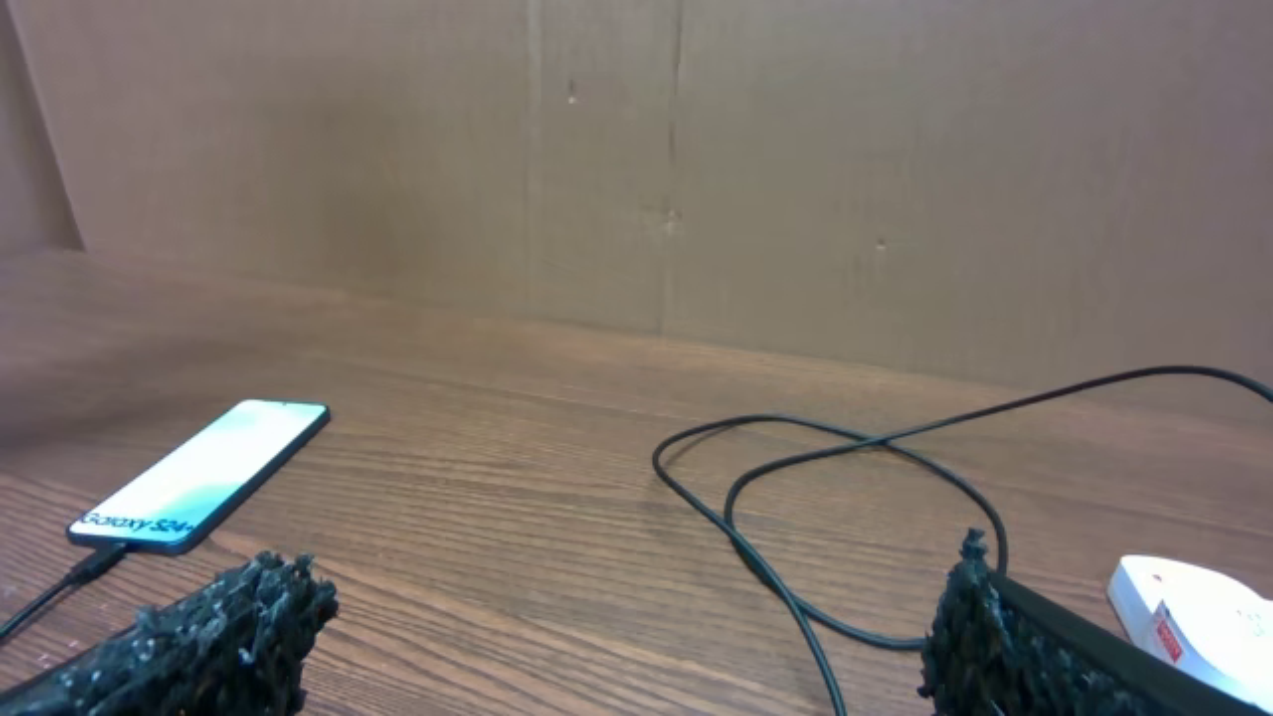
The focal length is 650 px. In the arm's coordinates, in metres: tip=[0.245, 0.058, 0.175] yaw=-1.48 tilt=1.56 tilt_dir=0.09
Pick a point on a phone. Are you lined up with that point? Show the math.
Phone: pixel (180, 498)
Where the gripper would land if lowered straight down: below the image
Error right in the image ≈ -0.272 m
Error up in the image ≈ 0.245 m
Image right, in the arm's axes = (cos(yaw), sin(yaw)) = (cos(-1.48), sin(-1.48)) = (0.091, -0.996)
Image up, in the arm's axes = (-sin(yaw), cos(yaw)) = (0.996, 0.091)
Move = error right × image right + error up × image up = -0.272 × (0.091, -0.996) + 0.245 × (0.996, 0.091) = (0.219, 0.293) m
Target = tip + move = (0.245, 0.058) + (0.219, 0.293) = (0.464, 0.351) m
Distance to move = √(0.219² + 0.293²) = 0.366 m
Lined up (within 0.02 m)? 0.366 ≥ 0.02, so no
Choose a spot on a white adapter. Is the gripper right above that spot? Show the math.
White adapter: pixel (1196, 617)
Where the gripper would land if lowered straight down: below the image
Error right in the image ≈ 0.257 m
Error up in the image ≈ 0.138 m
Image right, in the arm's axes = (cos(yaw), sin(yaw)) = (cos(-1.48), sin(-1.48)) = (0.091, -0.996)
Image up, in the arm's axes = (-sin(yaw), cos(yaw)) = (0.996, 0.091)
Move = error right × image right + error up × image up = 0.257 × (0.091, -0.996) + 0.138 × (0.996, 0.091) = (0.161, -0.243) m
Target = tip + move = (0.245, 0.058) + (0.161, -0.243) = (0.406, -0.185) m
Distance to move = √(0.161² + (-0.243)²) = 0.291 m
Lined up (within 0.02 m)? 0.291 ≥ 0.02, so no
